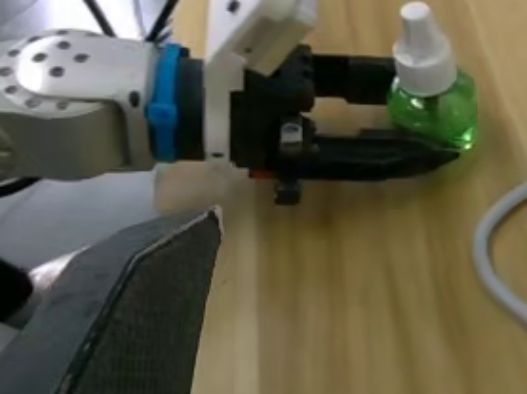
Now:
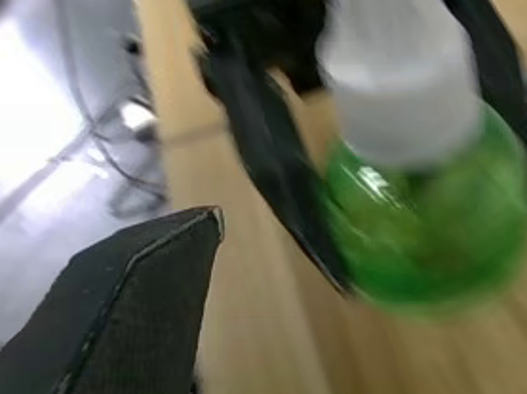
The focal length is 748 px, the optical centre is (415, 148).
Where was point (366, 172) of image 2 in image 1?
moved
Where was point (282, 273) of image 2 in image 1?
[247, 323]
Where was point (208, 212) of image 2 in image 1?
on the gripper
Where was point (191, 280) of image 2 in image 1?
on the gripper
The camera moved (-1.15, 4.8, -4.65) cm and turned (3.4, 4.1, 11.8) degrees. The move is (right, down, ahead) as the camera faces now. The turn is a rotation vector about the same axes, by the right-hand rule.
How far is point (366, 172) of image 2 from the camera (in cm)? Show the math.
In image 1: it moved, so can't triangulate
Depth: about 15.0 cm
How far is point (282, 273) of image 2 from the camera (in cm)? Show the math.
In image 1: (247, 323)
Lens distortion: small
Without the rotation = (247, 323) rotated by (-3.4, -4.1, -11.8) degrees = (232, 411)
Disparity in y = 411 - 273 = 138 px
Pixels from centre = 411 - 148 = 263 px
Depth = (focal length * move down - pixels from centre * move ahead) / disparity = (748 * 4.8 - 263 * (-4.65)) / 138 = (3590.4 - (-1222.95)) / 138 = 4813.35 / 138 = 34.9 cm
